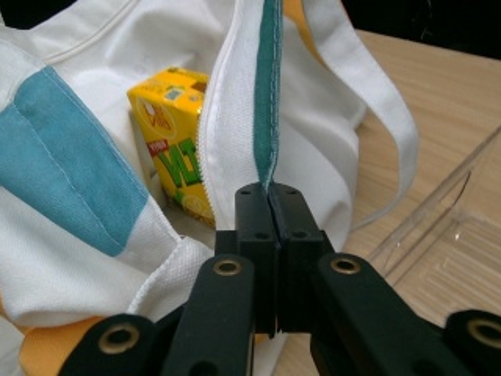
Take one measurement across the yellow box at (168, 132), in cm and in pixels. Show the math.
Real span ≈ 9.6 cm
Edges: (166, 69), (172, 199)
Span in pixels = sqrt((172 - 166)^2 + (199 - 69)^2) = 130 px
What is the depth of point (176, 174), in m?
0.243
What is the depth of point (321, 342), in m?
0.071
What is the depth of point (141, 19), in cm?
26.9
